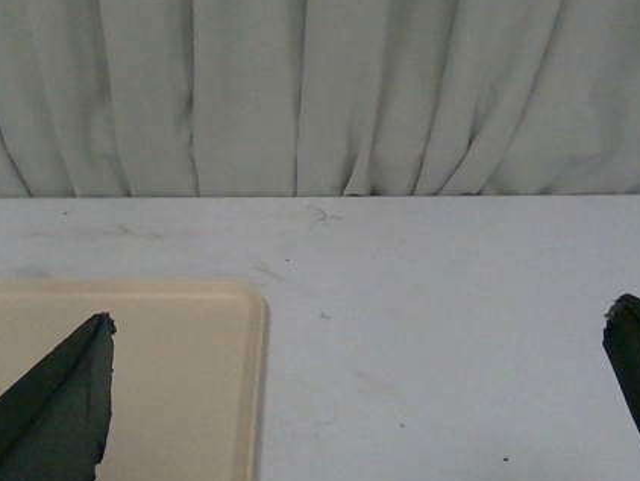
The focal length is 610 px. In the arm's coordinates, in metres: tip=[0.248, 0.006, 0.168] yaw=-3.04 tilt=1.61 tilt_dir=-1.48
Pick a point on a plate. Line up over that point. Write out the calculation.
Plate: pixel (166, 387)
Going straight down, the gripper lands: below the image
Gap right in the image ≈ -0.094 m
Gap up in the image ≈ 0.222 m
Image right, in the arm's axes = (cos(yaw), sin(yaw)) = (cos(-3.04), sin(-3.04)) = (-0.995, -0.101)
Image up, in the arm's axes = (-sin(yaw), cos(yaw)) = (0.101, -0.995)
Move = gap right × image right + gap up × image up = -0.094 × (-0.995, -0.101) + 0.222 × (0.101, -0.995) = (0.116, -0.211) m
Goal = tip + move = (0.248, 0.006) + (0.116, -0.211) = (0.364, -0.205) m
Distance to move = √(0.116² + (-0.211)²) = 0.241 m
Already lined up (within 0.02 m)? 0.241 ≥ 0.02, so no
